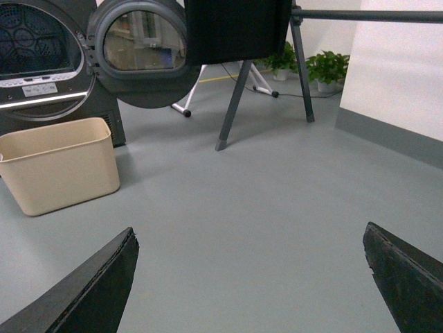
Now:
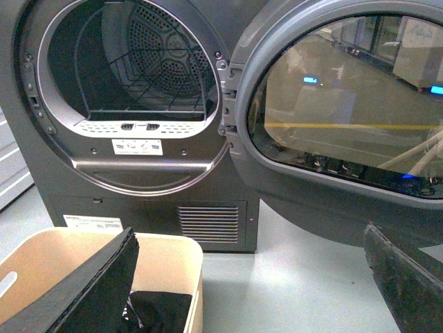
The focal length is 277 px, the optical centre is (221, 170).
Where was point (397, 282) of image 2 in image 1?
on the gripper
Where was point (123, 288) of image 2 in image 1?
on the gripper
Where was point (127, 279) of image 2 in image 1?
on the gripper
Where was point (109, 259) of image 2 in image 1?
on the gripper
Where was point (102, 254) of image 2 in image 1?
on the gripper
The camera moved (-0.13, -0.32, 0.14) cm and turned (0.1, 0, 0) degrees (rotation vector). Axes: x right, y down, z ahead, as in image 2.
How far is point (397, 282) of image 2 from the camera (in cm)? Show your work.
In image 1: it moves with the camera, so can't triangulate
Depth ~ 8.1 cm
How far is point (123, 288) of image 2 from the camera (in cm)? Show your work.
In image 1: it moves with the camera, so can't triangulate
Depth ~ 8.8 cm
